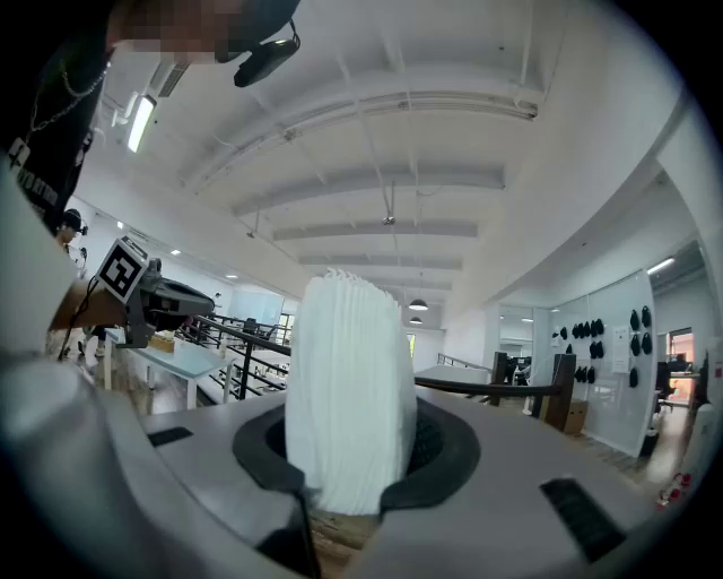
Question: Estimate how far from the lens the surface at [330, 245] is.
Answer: Approx. 4.88m

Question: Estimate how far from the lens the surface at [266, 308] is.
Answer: Approx. 5.97m

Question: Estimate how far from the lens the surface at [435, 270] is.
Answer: Approx. 4.97m

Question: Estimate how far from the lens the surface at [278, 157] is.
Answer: Approx. 2.10m

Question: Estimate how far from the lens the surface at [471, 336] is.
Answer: Approx. 3.70m

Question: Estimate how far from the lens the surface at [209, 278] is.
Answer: Approx. 5.56m

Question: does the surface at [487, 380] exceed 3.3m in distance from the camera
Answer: No

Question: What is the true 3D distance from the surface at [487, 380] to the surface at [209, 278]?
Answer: Approx. 8.99m

